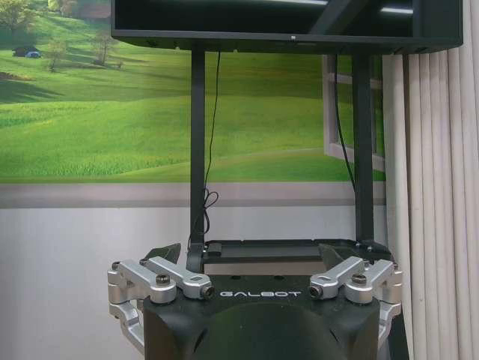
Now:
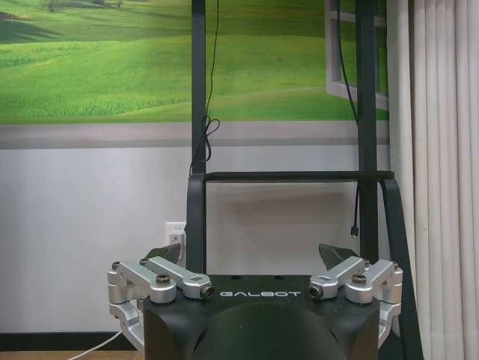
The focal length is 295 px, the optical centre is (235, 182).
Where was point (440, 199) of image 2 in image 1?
[436, 269]
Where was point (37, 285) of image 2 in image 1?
[31, 347]
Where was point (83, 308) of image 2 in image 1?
out of view
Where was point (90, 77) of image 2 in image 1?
[89, 137]
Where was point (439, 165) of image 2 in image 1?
[435, 234]
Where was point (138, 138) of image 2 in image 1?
[136, 198]
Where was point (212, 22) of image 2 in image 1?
[212, 83]
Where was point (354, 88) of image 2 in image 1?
[351, 149]
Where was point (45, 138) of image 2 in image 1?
[43, 197]
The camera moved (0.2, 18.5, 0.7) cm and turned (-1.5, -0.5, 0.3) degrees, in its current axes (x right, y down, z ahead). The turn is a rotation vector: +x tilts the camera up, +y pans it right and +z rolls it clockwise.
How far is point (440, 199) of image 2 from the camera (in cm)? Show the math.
In image 1: (436, 269)
Lens distortion: small
Corrected for the turn = (436, 269) rotated by (1.5, 0.5, -0.3) degrees = (439, 260)
Shift in y = 260 - 199 = 61 px
Pixels from centre = 260 - 182 = 78 px
Depth = (focal length * move down - pixels from centre * move ahead) / shift = (295 * 18.5 - 78 * 0.7) / 61 = (5457.5 - 54.6) / 61 = 5402.9 / 61 = 88.6 cm
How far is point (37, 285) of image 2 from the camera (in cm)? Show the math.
In image 1: (31, 347)
Lens distortion: small
Corrected for the turn = (31, 347) rotated by (1.5, 0.5, -0.3) degrees = (38, 337)
Shift in y = 337 - 285 = 52 px
Pixels from centre = 337 - 182 = 155 px
Depth = (focal length * move down - pixels from centre * move ahead) / shift = (295 * 18.5 - 155 * 0.7) / 52 = (5457.5 - 108.5) / 52 = 5349 / 52 = 102.9 cm
